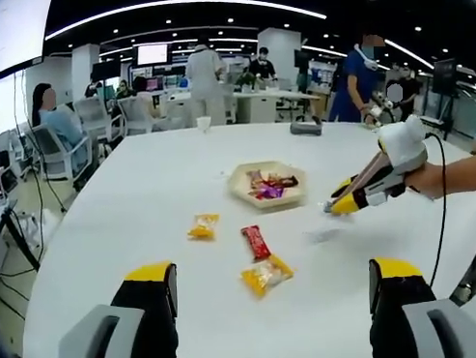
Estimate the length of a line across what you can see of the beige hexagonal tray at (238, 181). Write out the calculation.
Physical size ~ 20.2 cm
Edges: (229, 188), (305, 181)
Apparent size = sqrt((305 - 229)**2 + (188 - 181)**2) = 76 px
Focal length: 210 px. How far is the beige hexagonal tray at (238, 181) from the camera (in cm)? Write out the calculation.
Depth = focal length * physical size / apparent size = 210 * 20.2 / 76 = 55.8 cm
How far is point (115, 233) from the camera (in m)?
0.33
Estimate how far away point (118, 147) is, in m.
0.79
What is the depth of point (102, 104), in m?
1.66
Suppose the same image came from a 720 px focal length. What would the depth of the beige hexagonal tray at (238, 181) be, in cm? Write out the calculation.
Depth = focal length * physical size / apparent size = 720 * 20.2 / 76 = 191.4 cm
